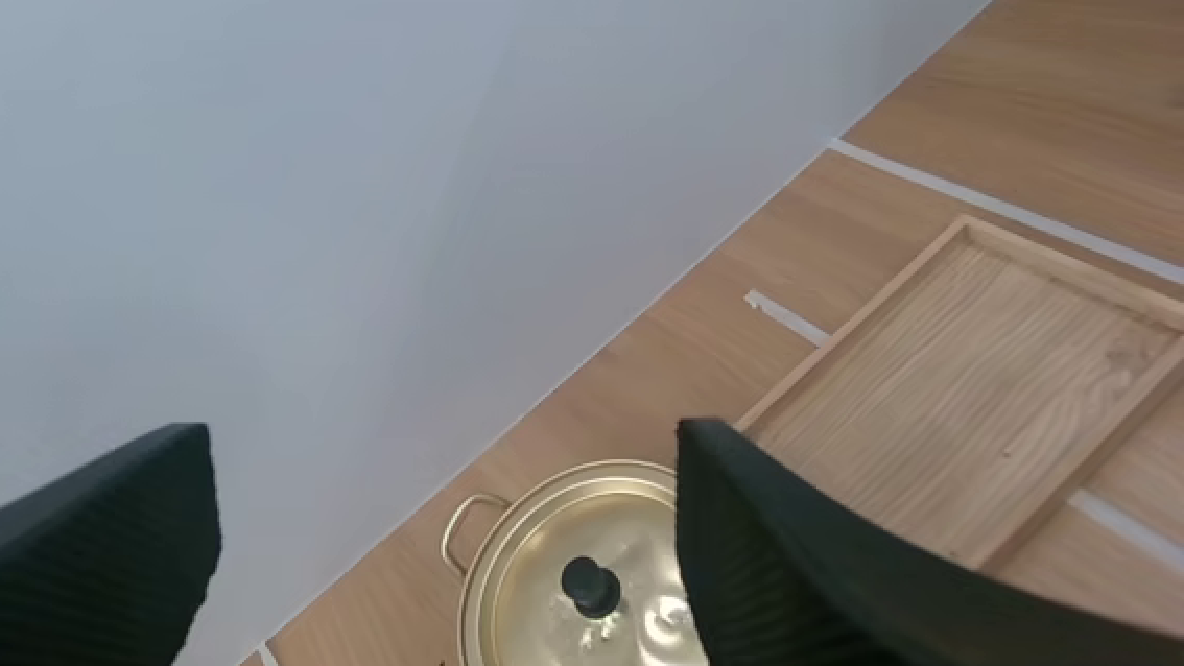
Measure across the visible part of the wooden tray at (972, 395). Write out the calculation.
Real size ≈ 16.4 cm
Opposite edges: (882, 290), (1081, 481)
Size in the image = sqrt((1081 - 882)^2 + (481 - 290)^2) = 276 px
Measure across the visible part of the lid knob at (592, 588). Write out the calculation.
Real size ≈ 3.5 cm
Opposite edges: (567, 563), (613, 609)
Size in the image = sqrt((613 - 567)^2 + (609 - 563)^2) = 65 px
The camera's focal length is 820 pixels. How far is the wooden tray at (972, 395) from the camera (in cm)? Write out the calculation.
Depth = focal length * real size / size in the image = 820 * 16.4 / 276 = 48.7 cm
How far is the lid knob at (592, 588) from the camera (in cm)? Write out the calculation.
Depth = focal length * real size / size in the image = 820 * 3.5 / 65 = 44.2 cm
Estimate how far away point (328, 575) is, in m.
0.61
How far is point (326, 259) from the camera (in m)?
0.49
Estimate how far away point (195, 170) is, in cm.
42.6
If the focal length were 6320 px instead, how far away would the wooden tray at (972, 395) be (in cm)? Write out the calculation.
Depth = focal length * real size / size in the image = 6320 * 16.4 / 276 = 375.5 cm
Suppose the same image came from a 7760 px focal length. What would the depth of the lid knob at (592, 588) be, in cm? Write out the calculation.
Depth = focal length * real size / size in the image = 7760 * 3.5 / 65 = 417.8 cm
